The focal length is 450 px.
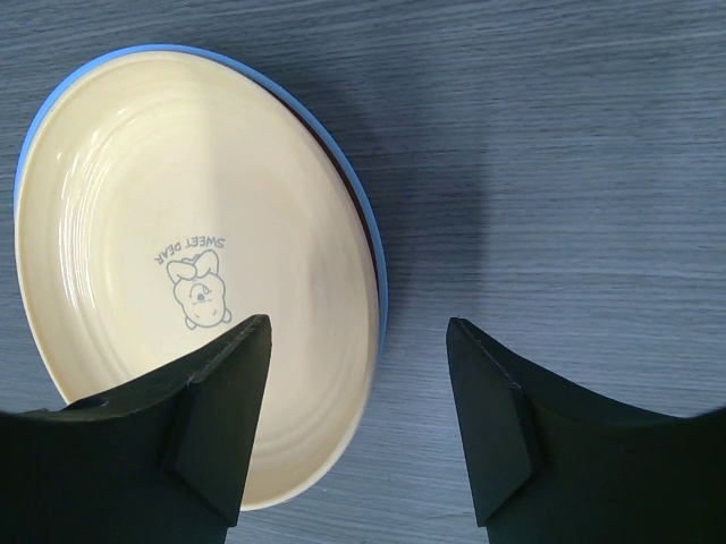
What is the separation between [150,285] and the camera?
0.227 m

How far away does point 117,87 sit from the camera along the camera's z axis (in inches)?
7.24

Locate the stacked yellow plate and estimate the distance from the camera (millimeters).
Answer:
(169, 249), 218 millimeters

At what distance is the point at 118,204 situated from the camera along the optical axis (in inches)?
8.76

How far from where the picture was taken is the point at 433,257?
20.3 centimetres

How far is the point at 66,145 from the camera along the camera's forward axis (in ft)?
0.667

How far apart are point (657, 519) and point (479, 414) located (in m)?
0.060

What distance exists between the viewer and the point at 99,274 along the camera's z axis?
0.237 metres

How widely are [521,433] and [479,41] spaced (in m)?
0.157

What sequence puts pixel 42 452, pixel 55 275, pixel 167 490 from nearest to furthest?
pixel 42 452 < pixel 167 490 < pixel 55 275

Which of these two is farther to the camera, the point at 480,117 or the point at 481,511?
the point at 480,117

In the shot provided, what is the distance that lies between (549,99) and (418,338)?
11.9 cm

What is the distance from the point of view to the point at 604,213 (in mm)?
181

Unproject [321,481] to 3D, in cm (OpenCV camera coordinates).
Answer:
(-2.4, 11.9, 25.1)

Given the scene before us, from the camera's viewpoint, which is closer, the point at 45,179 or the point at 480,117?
the point at 480,117

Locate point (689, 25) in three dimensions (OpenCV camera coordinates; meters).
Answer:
(0.117, -0.089, 0.159)

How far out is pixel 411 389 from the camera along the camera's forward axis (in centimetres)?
22.3

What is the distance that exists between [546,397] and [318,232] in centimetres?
12.5
